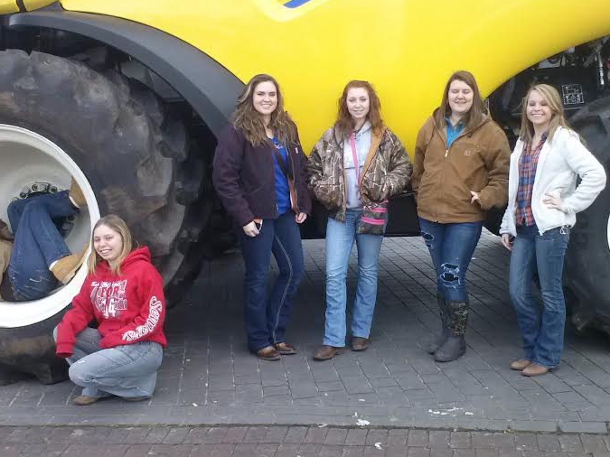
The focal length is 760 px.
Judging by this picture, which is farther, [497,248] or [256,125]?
[497,248]

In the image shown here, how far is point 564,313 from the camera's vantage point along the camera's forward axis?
3.80m

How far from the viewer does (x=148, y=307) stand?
3610 millimetres

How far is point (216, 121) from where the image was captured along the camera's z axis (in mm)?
3848

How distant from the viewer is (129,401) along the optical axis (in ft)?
12.1

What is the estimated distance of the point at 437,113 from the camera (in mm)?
3791

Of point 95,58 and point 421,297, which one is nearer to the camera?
point 95,58

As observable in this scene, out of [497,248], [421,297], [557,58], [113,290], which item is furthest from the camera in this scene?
[497,248]

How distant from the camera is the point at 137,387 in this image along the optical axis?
12.1ft

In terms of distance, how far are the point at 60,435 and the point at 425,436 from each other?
1.59 metres

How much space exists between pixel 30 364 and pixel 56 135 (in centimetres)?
116

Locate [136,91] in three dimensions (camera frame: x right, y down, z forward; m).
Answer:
(-0.86, -0.70, 3.95)

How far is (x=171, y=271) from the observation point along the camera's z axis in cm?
395

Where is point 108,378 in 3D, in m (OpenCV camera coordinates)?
(-0.91, 0.70, 3.57)

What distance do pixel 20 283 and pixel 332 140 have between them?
5.76 ft

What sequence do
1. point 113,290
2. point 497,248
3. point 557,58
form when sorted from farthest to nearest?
point 497,248
point 557,58
point 113,290

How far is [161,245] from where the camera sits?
149 inches

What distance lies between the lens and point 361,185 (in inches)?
157

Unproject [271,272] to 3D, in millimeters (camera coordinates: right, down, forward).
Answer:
(-261, 344, 5995)

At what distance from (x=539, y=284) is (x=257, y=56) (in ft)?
5.99

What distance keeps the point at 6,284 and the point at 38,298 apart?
23 centimetres

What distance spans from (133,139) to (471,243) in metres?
1.80
